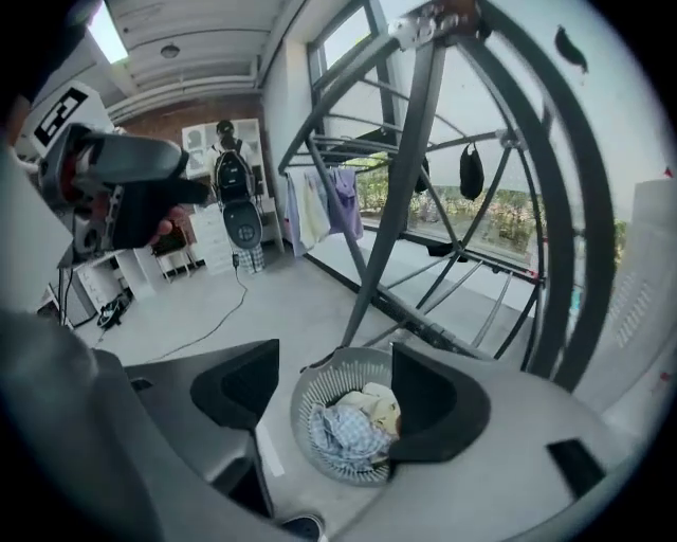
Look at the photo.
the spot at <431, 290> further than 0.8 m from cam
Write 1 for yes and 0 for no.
0
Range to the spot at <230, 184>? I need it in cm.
109.6 cm
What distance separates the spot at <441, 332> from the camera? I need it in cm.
17.7 cm
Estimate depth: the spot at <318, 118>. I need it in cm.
22.3 cm
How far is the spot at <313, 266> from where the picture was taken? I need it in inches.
64.6 in
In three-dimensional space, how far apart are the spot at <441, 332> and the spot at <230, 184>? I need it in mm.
1571 mm
